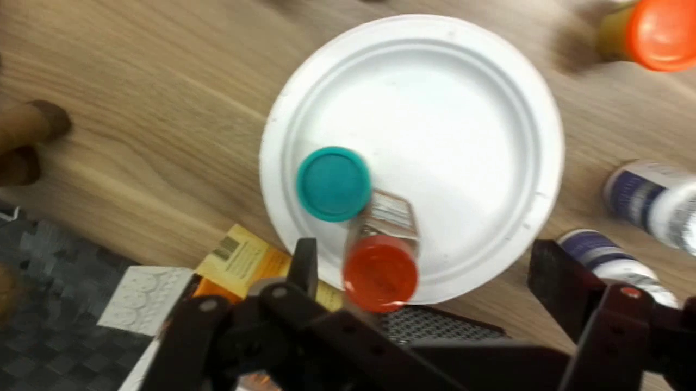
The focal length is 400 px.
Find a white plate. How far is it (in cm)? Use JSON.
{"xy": [452, 135], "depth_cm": 30.2}
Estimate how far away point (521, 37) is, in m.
0.280
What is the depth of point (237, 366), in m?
0.113
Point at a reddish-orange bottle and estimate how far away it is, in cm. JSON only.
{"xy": [381, 271], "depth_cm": 21.4}
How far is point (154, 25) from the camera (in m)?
0.292
